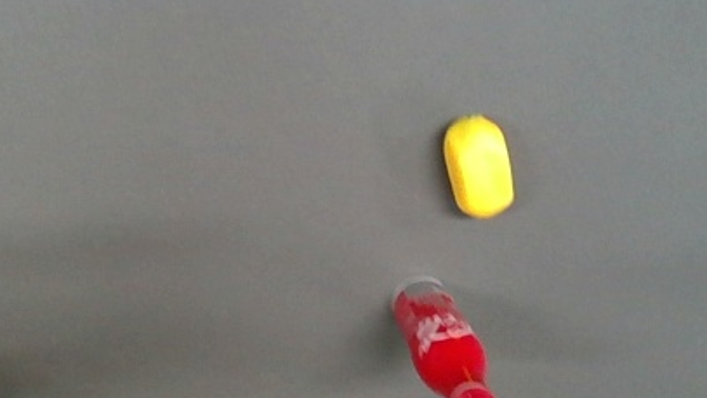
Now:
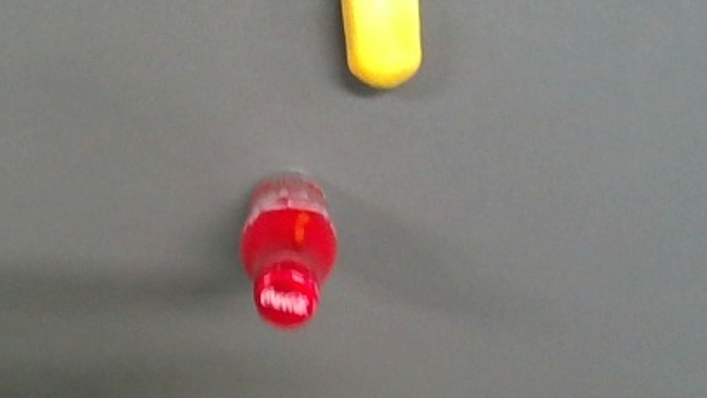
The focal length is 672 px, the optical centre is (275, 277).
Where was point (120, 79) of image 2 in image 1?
[284, 237]
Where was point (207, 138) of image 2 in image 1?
[353, 267]
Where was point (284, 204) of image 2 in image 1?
[445, 333]
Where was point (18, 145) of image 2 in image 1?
[212, 296]
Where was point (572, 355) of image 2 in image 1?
[648, 371]
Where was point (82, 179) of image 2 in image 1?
[263, 312]
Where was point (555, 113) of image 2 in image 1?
[612, 203]
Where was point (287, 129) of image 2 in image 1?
[412, 250]
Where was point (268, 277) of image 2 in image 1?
out of view
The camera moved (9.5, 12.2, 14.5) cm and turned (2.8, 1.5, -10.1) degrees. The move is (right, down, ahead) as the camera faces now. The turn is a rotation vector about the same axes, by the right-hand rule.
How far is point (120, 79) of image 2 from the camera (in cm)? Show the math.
Match in image 1: (284, 237)
Lens distortion: small
With the camera's turn undone = (284, 237) rotated by (-2.8, -1.5, 10.1) degrees = (270, 270)
Shift in y = 270 - 79 = 191 px
Pixels from centre = 270 - 277 = -7 px
Depth = (focal length · move down - pixels from centre · move ahead) / shift = (672 · 12.2 - (-7) · 14.5) / 191 = (8198.4 - (-101.5)) / 191 = 8299.9 / 191 = 43.5 cm
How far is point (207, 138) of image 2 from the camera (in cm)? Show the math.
Match in image 1: (353, 267)
Lens distortion: small
With the camera's turn undone = (353, 267) rotated by (-2.8, -1.5, 10.1) degrees = (333, 312)
Shift in y = 312 - 138 = 174 px
Pixels from centre = 312 - 277 = 35 px
Depth = (focal length · move down - pixels from centre · move ahead) / shift = (672 · 12.2 - 35 · 14.5) / 174 = (8198.4 - 507.5) / 174 = 7690.9 / 174 = 44.2 cm
